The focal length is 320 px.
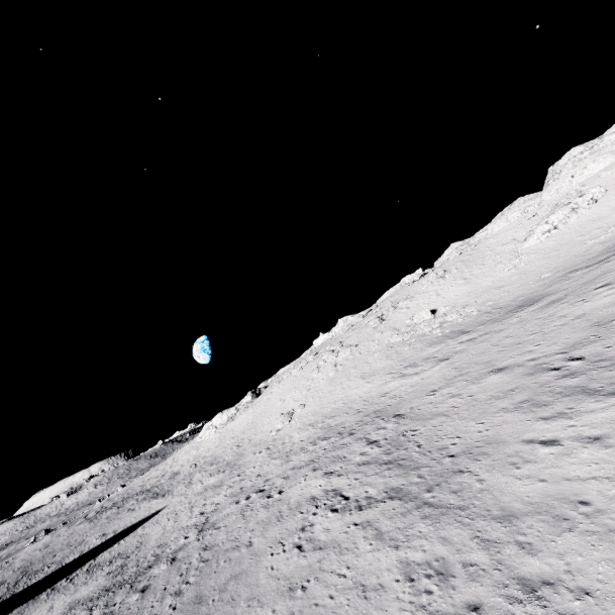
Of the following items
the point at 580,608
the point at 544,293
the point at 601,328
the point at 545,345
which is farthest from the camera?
the point at 544,293

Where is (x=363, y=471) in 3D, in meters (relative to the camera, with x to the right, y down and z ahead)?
(2.80, 8.30, 16.27)

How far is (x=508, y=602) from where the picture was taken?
7.19m

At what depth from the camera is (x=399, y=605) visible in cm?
845

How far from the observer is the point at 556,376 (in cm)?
1461

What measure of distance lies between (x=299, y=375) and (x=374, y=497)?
38.0 m

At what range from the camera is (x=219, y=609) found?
11.8 m

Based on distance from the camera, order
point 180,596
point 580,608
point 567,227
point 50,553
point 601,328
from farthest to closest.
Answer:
point 567,227 > point 50,553 > point 601,328 > point 180,596 > point 580,608

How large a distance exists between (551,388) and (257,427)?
117 feet

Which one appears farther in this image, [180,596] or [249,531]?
[249,531]

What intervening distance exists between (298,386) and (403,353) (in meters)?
17.4

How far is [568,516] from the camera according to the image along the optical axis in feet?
27.4

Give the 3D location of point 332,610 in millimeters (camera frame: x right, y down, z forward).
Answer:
(727, 8759, 9305)

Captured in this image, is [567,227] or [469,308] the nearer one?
[469,308]

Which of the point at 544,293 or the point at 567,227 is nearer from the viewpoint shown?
the point at 544,293

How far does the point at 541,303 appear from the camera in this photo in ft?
85.4

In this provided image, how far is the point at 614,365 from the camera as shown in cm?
1308

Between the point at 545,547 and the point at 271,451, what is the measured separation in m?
26.9

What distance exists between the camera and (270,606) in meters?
10.7

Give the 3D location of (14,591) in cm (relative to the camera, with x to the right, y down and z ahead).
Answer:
(-2529, 2457, 2824)

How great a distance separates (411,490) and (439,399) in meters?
7.90

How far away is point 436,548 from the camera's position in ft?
31.2

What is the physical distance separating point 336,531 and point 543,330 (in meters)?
17.2
